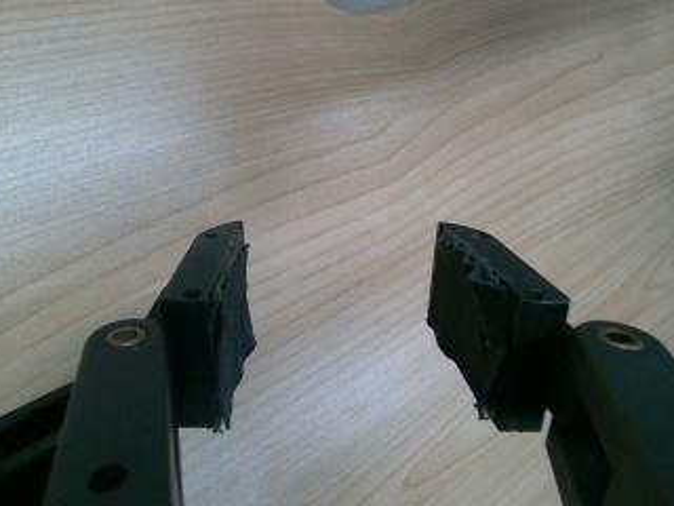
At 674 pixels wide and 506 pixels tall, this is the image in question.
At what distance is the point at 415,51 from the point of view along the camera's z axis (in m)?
0.189

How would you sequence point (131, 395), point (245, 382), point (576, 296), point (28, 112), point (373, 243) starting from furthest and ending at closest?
point (576, 296) → point (373, 243) → point (245, 382) → point (28, 112) → point (131, 395)

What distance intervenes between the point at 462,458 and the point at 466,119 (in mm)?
142

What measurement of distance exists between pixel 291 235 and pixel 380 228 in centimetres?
3.7

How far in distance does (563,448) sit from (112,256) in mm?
115

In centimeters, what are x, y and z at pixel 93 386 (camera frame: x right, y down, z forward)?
(-3.3, 1.8, 5.9)

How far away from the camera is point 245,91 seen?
14.9 cm

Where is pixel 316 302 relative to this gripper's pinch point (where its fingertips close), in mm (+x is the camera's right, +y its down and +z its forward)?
(-7, 15, 48)

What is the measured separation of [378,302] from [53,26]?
0.135 m

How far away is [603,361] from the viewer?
0.220 ft

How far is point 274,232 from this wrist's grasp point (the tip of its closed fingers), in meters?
0.046

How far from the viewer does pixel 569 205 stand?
9.35 inches

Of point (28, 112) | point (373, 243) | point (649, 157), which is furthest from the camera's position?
point (649, 157)

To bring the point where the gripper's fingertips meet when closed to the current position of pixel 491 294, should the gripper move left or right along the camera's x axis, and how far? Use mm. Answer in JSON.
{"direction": "right", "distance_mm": 27}

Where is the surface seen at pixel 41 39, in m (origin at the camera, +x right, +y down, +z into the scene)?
(-0.081, -0.059, 0.118)

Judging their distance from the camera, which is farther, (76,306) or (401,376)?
(401,376)

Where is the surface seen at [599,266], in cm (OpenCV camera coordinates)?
(13.4, 0.7, 24.8)

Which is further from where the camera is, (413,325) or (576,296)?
(576,296)

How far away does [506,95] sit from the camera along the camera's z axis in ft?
0.711

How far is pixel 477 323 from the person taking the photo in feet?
0.281

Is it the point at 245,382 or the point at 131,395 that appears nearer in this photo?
the point at 131,395

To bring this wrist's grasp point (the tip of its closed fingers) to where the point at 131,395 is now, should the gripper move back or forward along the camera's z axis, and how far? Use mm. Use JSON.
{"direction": "back", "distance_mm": 54}

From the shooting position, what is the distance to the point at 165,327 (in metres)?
0.073

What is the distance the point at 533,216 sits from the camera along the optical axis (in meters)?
0.223

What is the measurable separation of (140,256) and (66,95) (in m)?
0.049

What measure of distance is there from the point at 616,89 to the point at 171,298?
0.280 meters

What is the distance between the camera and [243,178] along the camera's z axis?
147 millimetres
